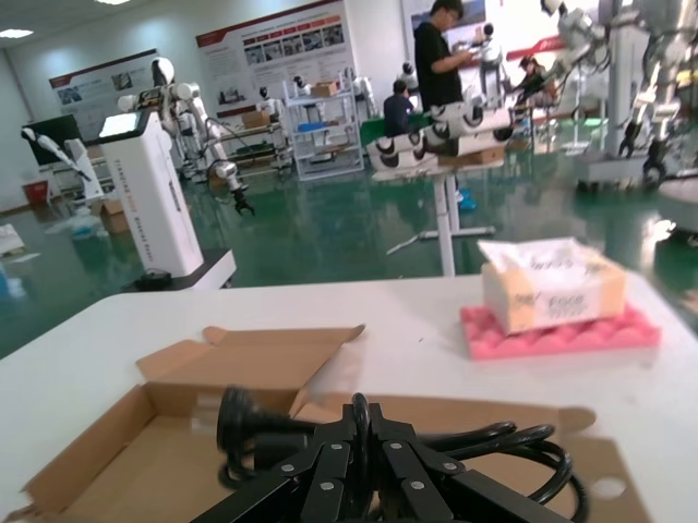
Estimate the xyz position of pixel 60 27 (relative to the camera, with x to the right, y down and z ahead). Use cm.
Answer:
(-355.9, -289.6, 518.1)

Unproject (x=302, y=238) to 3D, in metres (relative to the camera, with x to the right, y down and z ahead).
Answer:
(-0.396, -0.210, 3.534)

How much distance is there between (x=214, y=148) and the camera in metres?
2.53

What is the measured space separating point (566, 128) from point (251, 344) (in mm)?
4988

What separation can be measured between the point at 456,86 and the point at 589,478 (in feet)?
9.12

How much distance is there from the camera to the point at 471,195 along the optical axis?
11.676 feet

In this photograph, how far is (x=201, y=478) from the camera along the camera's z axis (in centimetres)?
45.6

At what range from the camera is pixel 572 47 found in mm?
2455

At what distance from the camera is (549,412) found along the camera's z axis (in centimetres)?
44.8

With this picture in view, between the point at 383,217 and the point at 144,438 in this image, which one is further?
the point at 383,217

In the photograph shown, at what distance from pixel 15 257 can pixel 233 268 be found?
3560mm

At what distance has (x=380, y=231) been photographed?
10.942ft

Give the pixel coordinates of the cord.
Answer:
(360,410)

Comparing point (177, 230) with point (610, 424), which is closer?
point (610, 424)

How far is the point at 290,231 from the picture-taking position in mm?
3775

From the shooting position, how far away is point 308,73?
561.2cm

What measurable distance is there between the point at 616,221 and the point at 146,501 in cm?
269.6

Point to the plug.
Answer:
(237, 418)

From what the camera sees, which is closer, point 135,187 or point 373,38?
point 135,187
